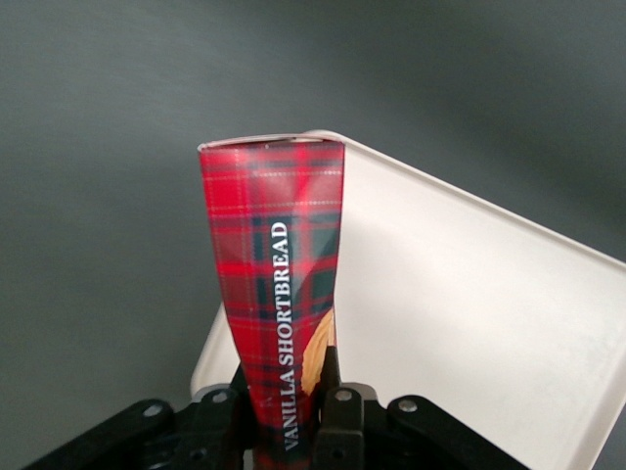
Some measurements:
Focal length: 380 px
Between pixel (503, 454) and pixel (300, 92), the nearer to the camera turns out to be pixel (503, 454).
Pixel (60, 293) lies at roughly 318 mm from the camera.
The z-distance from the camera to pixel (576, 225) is 342 mm.
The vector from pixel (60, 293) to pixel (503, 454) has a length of 347 mm.
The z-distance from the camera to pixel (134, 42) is 300 mm.
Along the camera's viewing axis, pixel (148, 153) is 310 mm out.
